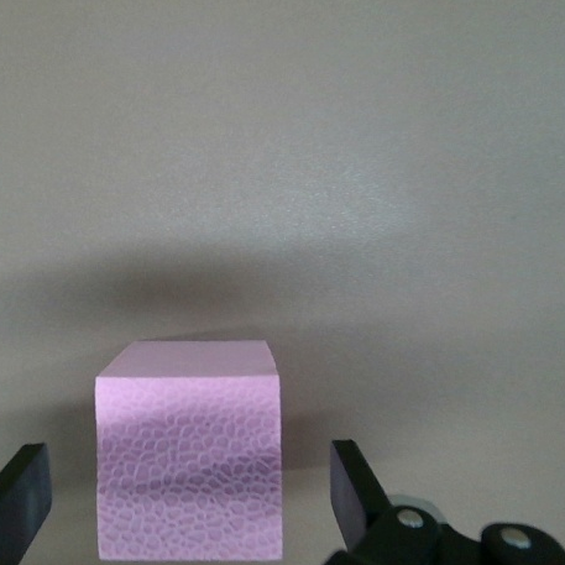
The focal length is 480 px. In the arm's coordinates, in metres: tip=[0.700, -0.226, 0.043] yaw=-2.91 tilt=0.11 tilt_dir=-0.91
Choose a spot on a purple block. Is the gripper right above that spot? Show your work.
Purple block: pixel (188, 411)
Where the gripper would land: (191, 448)
Gap right in the picture ~ 0.000 m
Gap up in the picture ~ 0.016 m
Picture right, in the arm's axes = (cos(yaw), sin(yaw)) = (cos(-2.91), sin(-2.91)) = (-0.973, -0.230)
Picture up, in the arm's axes = (-sin(yaw), cos(yaw)) = (0.230, -0.973)
Move = gap right * picture right + gap up * picture up = 0.000 * (-0.973, -0.230) + 0.016 * (0.230, -0.973) = (0.004, -0.016) m
Goal = tip + move = (0.700, -0.226) + (0.004, -0.016) = (0.704, -0.242) m
Distance to move = sqrt(0.004**2 + (-0.016)**2) = 0.016 m
Lined up (within 0.02 m)? 0.016 < 0.02, so yes
